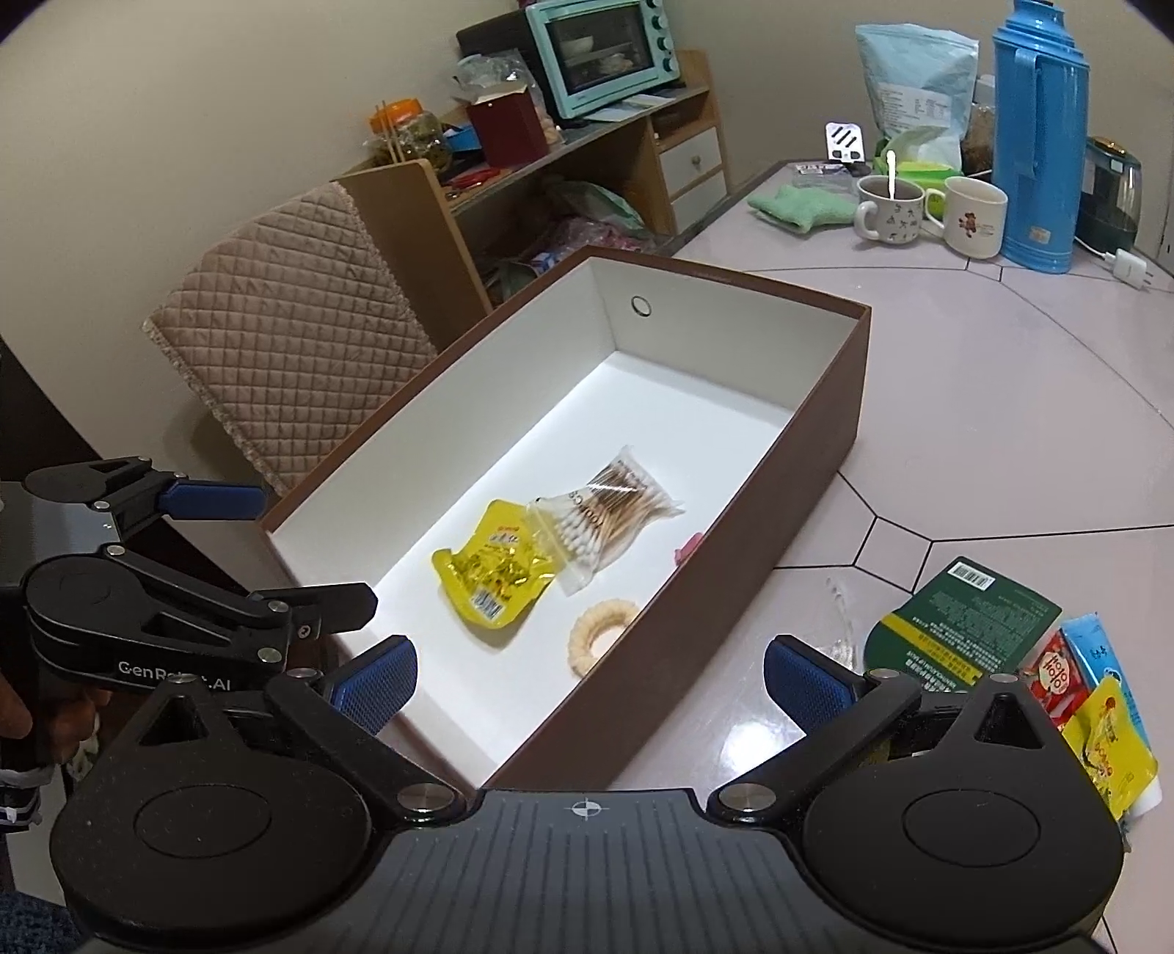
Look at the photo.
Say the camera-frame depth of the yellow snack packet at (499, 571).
Approximately 36.0 centimeters

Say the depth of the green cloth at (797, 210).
Approximately 57.0 centimeters

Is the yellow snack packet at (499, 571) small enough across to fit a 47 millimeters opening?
No

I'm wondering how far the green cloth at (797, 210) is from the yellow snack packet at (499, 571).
Approximately 56.9 centimeters

